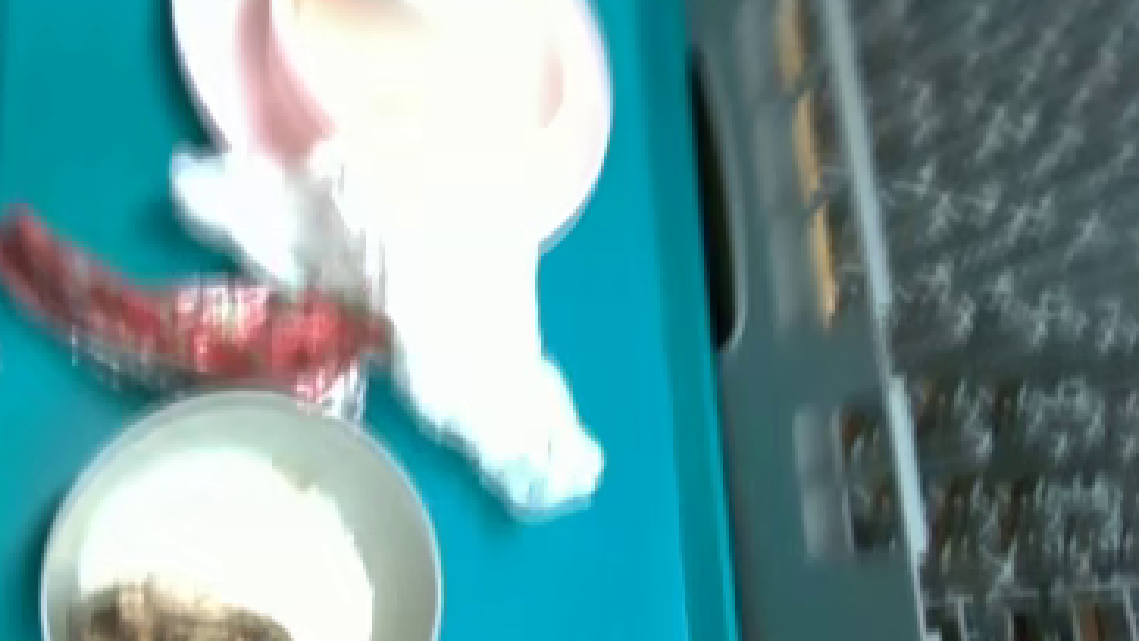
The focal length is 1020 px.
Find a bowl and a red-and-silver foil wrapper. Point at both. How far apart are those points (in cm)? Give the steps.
Bowl: at (255, 426), depth: about 33.6 cm
Red-and-silver foil wrapper: at (198, 333), depth: about 32.9 cm
Gap in the image plane: about 3.5 cm
Depth gap = 33.6 - 32.9 = 0.7 cm
Distance = sqrt(gap in the image plane^2 + depth gap^2) = sqrt(3.5^2 + 0.7^2) = 3.6 cm
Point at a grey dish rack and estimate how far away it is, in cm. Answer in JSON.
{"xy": [1068, 307], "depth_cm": 54.8}
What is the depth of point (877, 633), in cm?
37.8
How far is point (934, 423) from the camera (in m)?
0.484
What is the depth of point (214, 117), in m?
0.345
